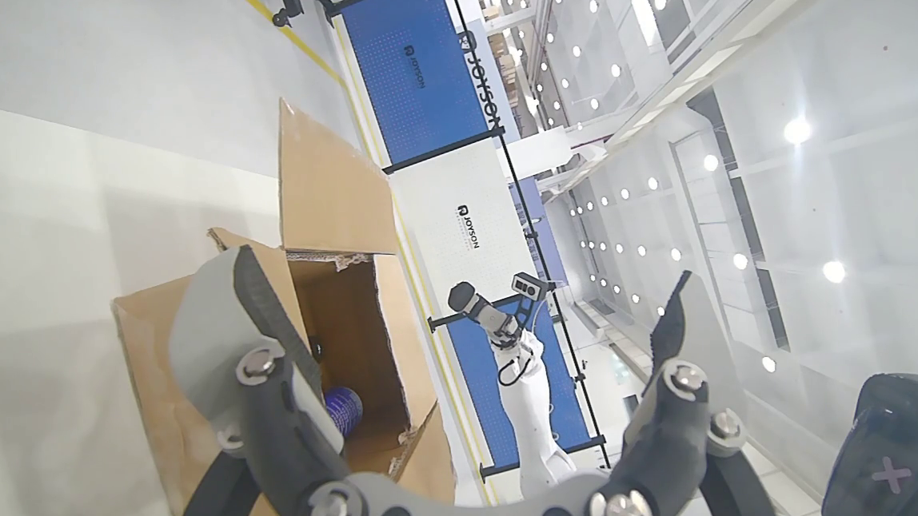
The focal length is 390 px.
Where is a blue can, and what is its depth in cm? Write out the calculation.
Position in the image: (345, 408)
Opposite edges: (334, 388), (356, 425)
Size in the image = sqrt((356 - 334)^2 + (425 - 388)^2) = 43 px
True size ≈ 5.6 cm
Depth = focal length * true size / size in the image = 390 * 5.6 / 43 = 50.8 cm
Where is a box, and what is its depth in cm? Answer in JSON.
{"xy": [345, 308], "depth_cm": 55.8}
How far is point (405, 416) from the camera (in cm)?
51.2
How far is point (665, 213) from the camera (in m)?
6.204
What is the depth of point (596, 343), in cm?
634.6
